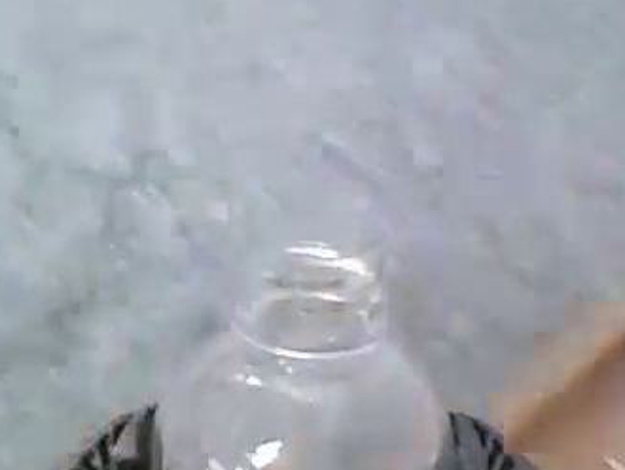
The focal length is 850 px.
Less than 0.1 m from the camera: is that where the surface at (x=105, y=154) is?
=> no
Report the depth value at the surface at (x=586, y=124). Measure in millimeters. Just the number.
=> 338
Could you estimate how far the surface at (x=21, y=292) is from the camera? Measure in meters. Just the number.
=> 0.274
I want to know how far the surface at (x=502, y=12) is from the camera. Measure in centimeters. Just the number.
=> 36.0
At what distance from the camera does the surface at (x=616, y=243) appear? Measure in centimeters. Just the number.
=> 31.3
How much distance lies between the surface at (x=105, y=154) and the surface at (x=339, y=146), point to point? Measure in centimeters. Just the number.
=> 8.3
